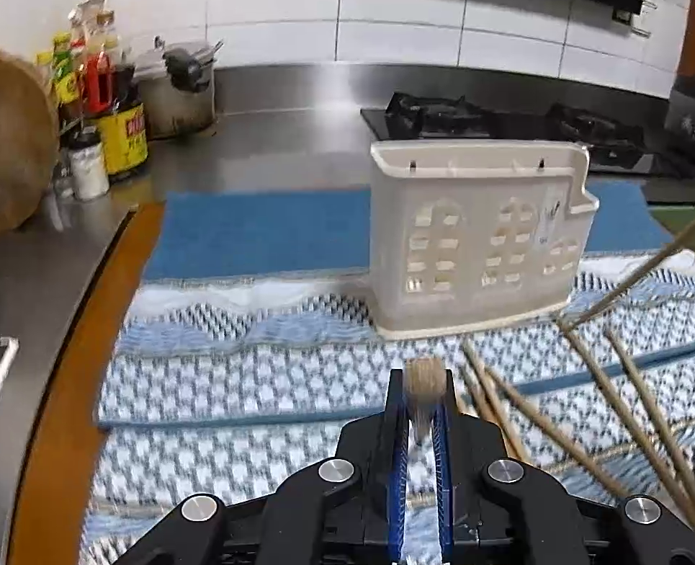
The cream perforated plastic utensil holder at (480,248) or point (121,197), farther from camera? Point (121,197)
Compute the depth of the table at (245,382) in camera coordinates. About 0.319 m
Camera-to-point (659,119) range? About 1.179 m
How much is the distance from the table at (245,382) to the cream perforated plastic utensil holder at (480,248)? About 0.201 m
How far apart, point to point, are point (457,333) and point (297,406)? About 0.149 m
I want the one farther from the camera, point (629,156) or point (315,436). Point (629,156)
